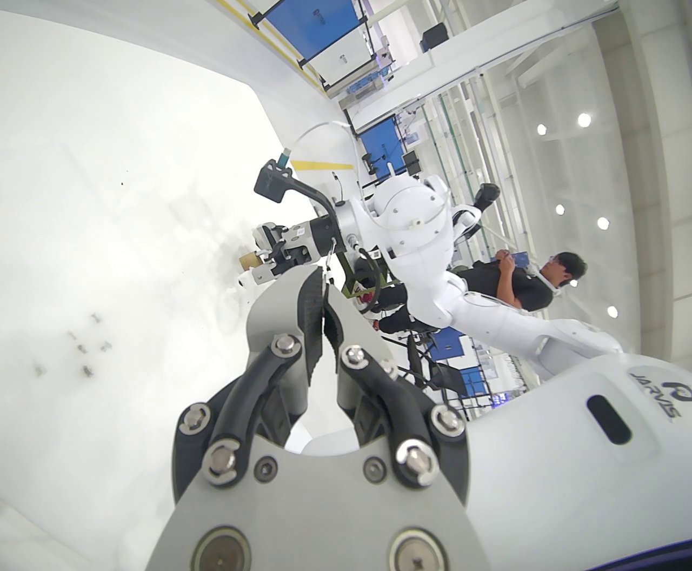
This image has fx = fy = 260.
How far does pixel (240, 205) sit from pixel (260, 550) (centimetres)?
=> The distance is about 48.5 centimetres.
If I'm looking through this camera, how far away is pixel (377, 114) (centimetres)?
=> Pixel (377, 114) sits about 447.2 centimetres away.
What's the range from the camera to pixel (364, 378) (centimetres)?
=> Roughly 8.1 centimetres from the viewpoint.
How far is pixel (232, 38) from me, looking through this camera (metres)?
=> Depth: 2.098 metres.
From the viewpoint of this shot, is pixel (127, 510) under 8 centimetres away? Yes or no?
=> no
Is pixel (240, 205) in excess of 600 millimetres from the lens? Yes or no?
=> no
